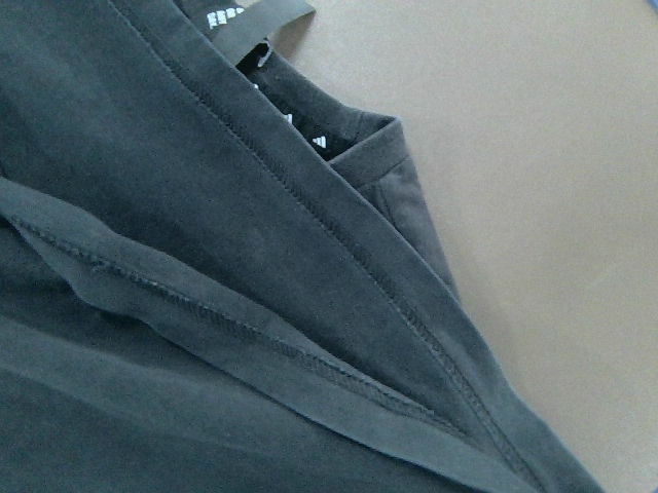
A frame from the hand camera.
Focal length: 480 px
- What distance separates the spot at pixel (361, 67) from the camera? [cm]
- 20.9 centimeters
- Tell me how far into the scene the spot at pixel (413, 55) sits, measured from the camera. [cm]
- 20.8 centimeters
- Next: the spot at pixel (500, 381) or the spot at pixel (315, 60), which is closer to the camera?
- the spot at pixel (500, 381)
- What depth does the camera see the spot at pixel (52, 289) at? [cm]
- 20.0 centimeters
- distance from camera to the spot at pixel (304, 274)? [cm]
- 18.9 centimeters
